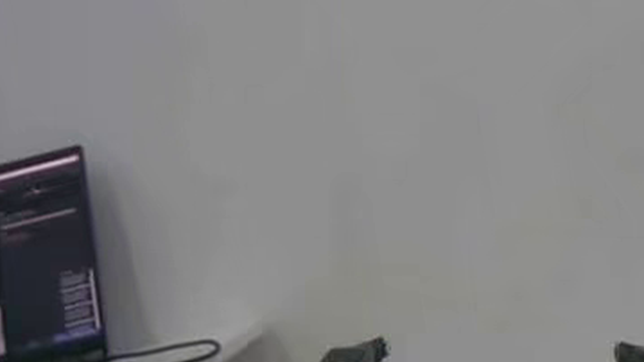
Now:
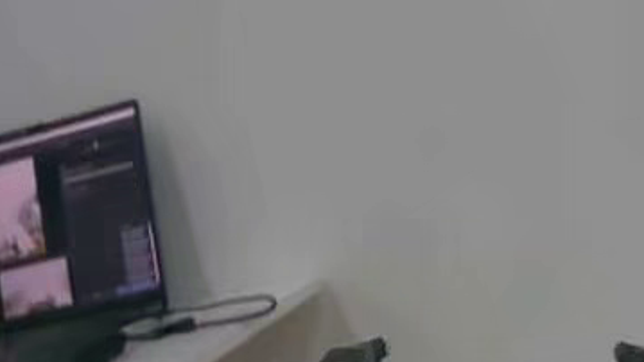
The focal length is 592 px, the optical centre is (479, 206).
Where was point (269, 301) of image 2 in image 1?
[213, 345]
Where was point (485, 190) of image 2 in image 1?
[428, 233]
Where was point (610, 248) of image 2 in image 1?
[549, 287]
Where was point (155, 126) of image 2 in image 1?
[100, 172]
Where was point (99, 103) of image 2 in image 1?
[42, 148]
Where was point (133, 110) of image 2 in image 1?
[77, 156]
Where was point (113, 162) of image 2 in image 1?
[55, 208]
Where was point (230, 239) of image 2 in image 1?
[175, 284]
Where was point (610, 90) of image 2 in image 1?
[546, 138]
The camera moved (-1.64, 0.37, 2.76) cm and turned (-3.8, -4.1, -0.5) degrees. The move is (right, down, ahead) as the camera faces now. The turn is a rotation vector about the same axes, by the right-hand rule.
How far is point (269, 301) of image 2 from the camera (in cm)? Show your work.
Match in image 1: (213, 345)
Lens distortion: small
With the camera's turn undone = (213, 345) rotated by (3.8, 4.1, 0.5) degrees = (264, 299)
Disparity in x = 264 - 269 = -5 px, too small to triangulate
Estimated depth ≈ 57.5 cm
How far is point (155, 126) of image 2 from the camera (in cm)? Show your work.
Match in image 1: (100, 172)
Lens distortion: small
With the camera's turn undone = (100, 172) rotated by (3.8, 4.1, 0.5) degrees = (156, 132)
Disparity in y = 132 - 126 = 6 px, too small to triangulate
Estimated depth ≈ 72.2 cm
